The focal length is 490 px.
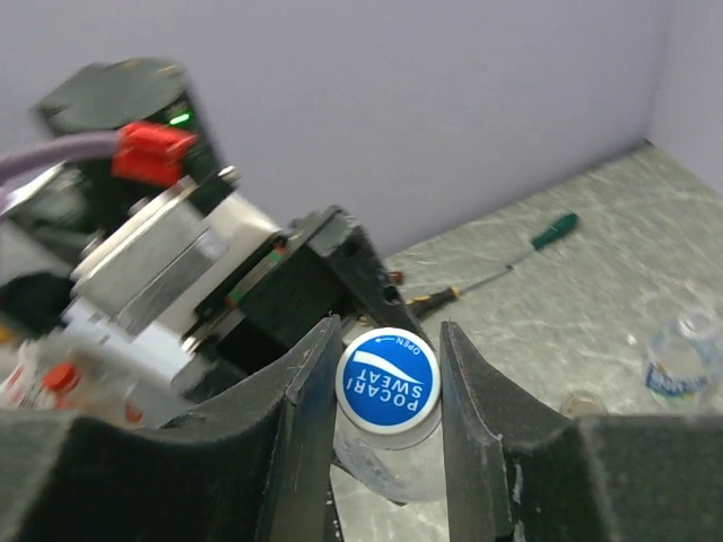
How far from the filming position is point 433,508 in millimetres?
567

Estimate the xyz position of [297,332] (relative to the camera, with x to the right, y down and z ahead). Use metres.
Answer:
(-0.029, 0.029, 0.234)

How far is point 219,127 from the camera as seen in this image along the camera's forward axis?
669mm

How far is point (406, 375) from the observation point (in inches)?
5.09

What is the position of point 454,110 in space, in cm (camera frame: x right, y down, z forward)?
(14.2, -24.3, 72.9)

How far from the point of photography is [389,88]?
68.5cm

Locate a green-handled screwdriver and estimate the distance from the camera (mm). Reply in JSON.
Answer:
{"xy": [556, 230], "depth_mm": 751}

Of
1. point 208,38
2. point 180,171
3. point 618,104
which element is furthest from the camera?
point 618,104

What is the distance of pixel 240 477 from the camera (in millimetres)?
64

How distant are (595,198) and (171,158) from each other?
2.577 feet

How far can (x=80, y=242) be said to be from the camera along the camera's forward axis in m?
0.276

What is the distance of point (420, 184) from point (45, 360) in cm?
60.8

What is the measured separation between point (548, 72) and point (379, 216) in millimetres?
349

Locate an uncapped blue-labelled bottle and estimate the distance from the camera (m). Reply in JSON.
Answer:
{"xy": [685, 361], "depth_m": 0.433}

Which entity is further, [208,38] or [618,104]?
[618,104]

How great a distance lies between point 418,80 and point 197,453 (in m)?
0.702

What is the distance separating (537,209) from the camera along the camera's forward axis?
819 millimetres

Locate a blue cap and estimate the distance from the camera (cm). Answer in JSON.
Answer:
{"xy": [386, 379], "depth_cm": 13.0}

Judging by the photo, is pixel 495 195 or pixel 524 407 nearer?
pixel 524 407

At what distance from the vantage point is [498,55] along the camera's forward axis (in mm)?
688
